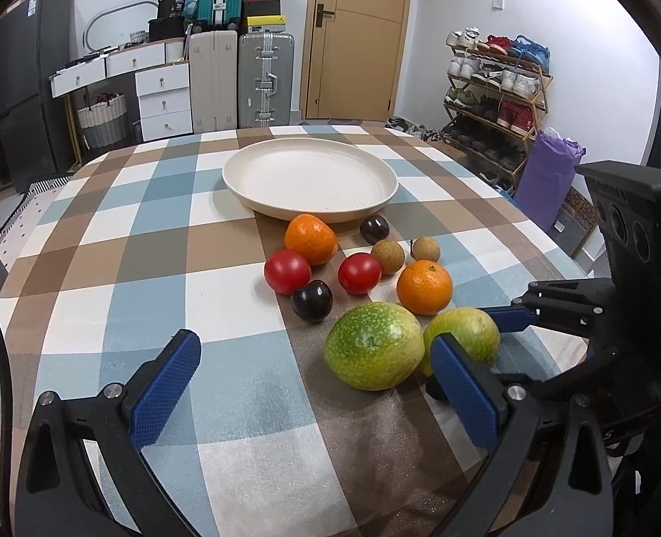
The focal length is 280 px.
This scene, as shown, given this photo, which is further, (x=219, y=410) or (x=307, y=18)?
(x=307, y=18)

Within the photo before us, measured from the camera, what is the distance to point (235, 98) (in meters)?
1.487

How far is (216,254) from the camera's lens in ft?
0.783

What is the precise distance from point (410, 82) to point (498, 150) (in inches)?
52.00

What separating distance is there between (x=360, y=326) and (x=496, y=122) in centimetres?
183.3

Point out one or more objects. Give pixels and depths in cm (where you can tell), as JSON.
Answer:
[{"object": "cream plate", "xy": [251, 192]}, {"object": "checked tablecloth", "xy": [112, 295], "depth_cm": 18.2}, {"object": "big green-yellow fruit", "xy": [374, 346], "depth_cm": 13.6}]

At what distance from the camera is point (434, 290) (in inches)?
7.62

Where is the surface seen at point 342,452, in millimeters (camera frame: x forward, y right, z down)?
(130, 8, 103)

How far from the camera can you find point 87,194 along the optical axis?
289mm

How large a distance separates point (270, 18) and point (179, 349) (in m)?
2.021

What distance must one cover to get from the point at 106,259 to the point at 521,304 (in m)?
0.373

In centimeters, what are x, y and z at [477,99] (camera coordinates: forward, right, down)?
(149.3, 107.9, -118.3)

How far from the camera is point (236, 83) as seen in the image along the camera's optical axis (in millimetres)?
1417

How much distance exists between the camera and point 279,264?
0.202 m

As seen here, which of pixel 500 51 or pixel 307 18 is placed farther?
pixel 307 18

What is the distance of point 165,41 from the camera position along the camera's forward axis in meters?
1.017

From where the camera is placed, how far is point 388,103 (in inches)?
94.60

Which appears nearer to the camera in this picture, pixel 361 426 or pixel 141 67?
pixel 361 426
